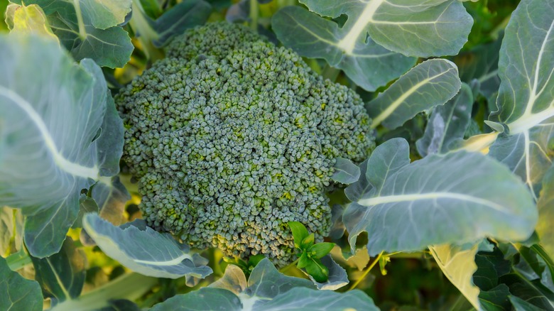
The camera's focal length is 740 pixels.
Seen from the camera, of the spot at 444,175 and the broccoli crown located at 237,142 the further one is the broccoli crown located at 237,142.
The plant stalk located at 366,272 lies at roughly 54.7 cm from the camera.
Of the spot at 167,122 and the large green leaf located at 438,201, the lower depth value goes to the large green leaf located at 438,201.
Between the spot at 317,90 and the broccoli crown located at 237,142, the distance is 7.5 cm.
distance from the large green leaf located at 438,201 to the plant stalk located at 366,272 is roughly 13.7 cm
